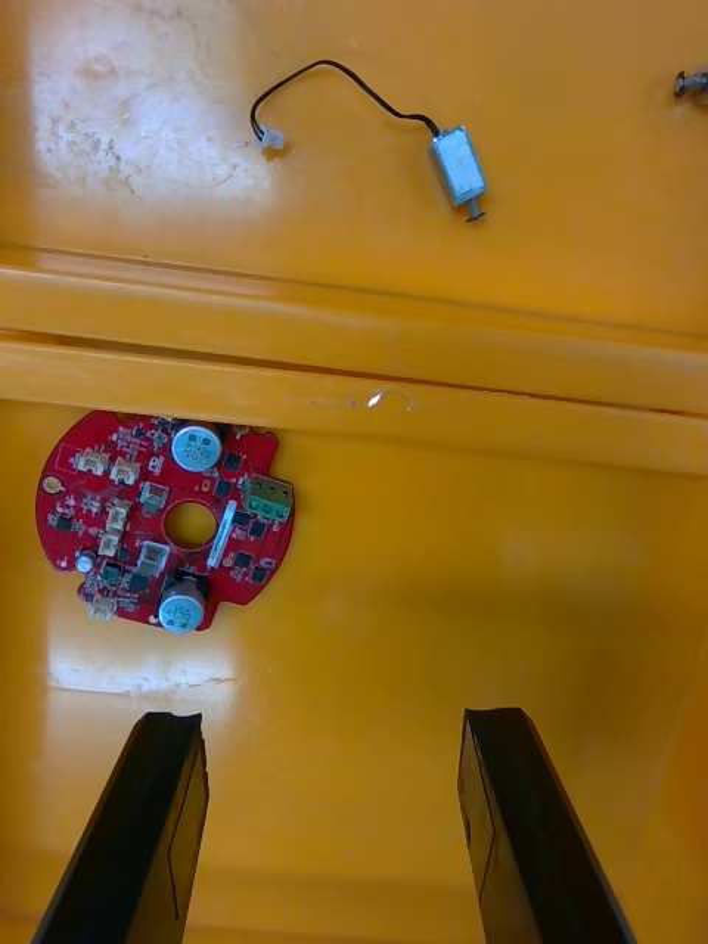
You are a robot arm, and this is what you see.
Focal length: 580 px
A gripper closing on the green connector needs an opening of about 1.7 cm.
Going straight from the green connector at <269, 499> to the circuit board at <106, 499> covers 5.9 cm.
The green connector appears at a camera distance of 20.3 cm.
